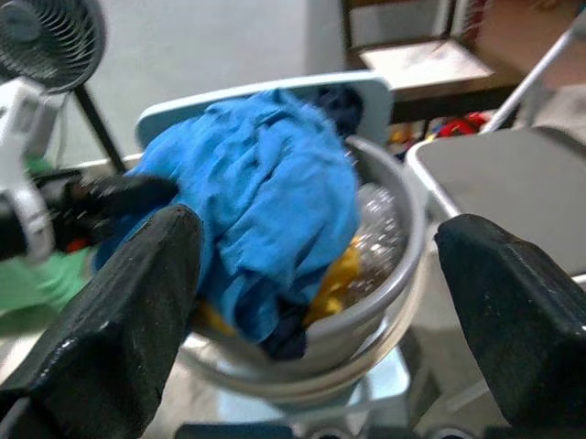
Compared with pixel 428,86, is pixel 254,370 closer to the camera? (Y/N) Y
Next: pixel 146,132 or pixel 433,197, which is closer to the camera? pixel 146,132
Of pixel 373,130 and pixel 60,51, which sits deeper in the scene? pixel 60,51
Give me the depth of pixel 486,64. Answer in cm. Number only. 100.3
